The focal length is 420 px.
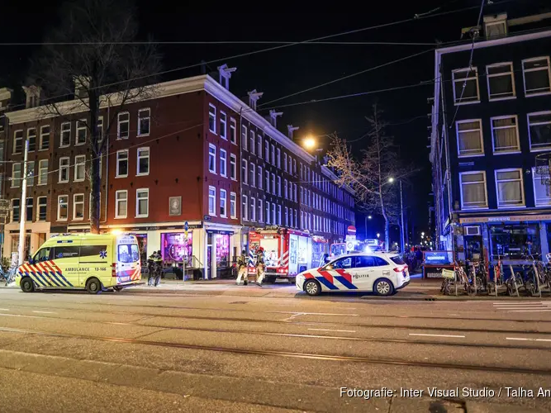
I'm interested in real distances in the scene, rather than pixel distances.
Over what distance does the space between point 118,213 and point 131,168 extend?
3519 mm

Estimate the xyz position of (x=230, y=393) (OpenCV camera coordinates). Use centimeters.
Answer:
(-55, 226, 511)

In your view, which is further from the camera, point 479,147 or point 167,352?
point 479,147

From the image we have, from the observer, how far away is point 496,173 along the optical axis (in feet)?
87.4

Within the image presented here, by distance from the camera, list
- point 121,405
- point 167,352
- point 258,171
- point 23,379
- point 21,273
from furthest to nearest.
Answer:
point 258,171 → point 21,273 → point 167,352 → point 23,379 → point 121,405

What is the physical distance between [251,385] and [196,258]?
23421mm

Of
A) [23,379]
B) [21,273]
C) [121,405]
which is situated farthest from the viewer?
[21,273]

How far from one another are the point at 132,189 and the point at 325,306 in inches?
882

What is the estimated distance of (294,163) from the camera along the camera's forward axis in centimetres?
4932

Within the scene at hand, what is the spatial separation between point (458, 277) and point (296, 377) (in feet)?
43.6

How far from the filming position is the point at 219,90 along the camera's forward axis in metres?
31.3

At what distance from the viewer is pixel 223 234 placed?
31.6m

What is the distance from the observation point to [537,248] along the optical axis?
82.1 ft

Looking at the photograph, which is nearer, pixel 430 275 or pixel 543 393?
pixel 543 393

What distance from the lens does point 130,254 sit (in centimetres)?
1992

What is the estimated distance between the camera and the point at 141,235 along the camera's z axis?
30.6m

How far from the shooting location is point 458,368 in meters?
5.99

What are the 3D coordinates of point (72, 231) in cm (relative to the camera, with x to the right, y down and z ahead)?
(-1622, 201, 3370)

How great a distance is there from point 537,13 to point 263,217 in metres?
25.6

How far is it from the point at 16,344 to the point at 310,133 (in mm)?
20574

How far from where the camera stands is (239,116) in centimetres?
3515

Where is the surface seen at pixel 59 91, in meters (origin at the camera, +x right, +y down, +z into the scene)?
(-13.57, -7.23, 26.47)

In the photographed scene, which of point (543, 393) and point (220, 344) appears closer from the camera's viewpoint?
point (543, 393)
